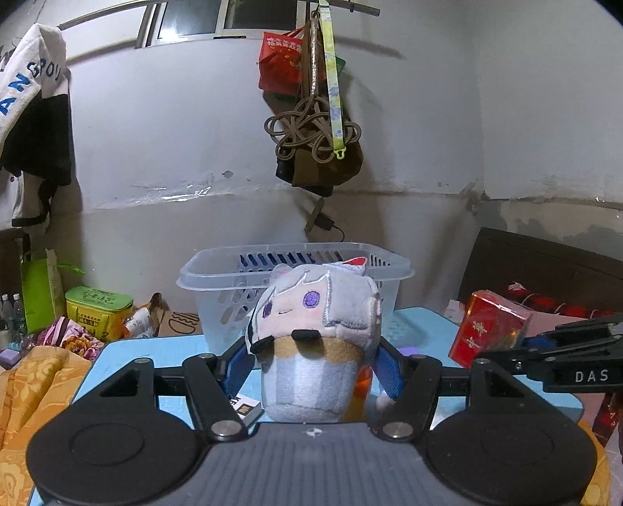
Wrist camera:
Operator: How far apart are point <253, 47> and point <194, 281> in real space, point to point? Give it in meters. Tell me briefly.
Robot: Around 1.069 m, point to point.
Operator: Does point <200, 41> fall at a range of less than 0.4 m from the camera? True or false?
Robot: False
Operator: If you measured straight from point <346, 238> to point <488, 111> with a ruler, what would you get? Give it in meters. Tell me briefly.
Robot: Estimated: 0.990 m.
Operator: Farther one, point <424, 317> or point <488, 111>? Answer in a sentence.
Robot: It's point <488, 111>.
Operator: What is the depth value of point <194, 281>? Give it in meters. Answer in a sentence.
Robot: The camera is 0.287 m from point <194, 281>.
